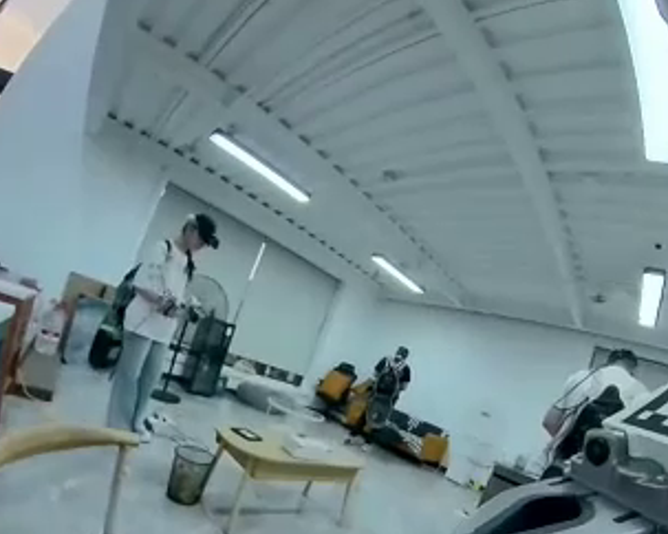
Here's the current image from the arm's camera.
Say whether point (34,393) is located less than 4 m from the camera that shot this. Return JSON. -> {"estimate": true}
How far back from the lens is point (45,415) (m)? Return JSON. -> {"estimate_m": 1.61}
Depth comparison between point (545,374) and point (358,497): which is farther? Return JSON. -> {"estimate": "point (545,374)"}
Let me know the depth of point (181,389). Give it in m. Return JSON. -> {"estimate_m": 3.75}
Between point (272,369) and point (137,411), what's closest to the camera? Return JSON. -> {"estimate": "point (137,411)"}
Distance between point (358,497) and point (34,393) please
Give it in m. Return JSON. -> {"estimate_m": 2.70}
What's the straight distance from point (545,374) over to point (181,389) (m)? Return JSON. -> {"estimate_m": 5.00}
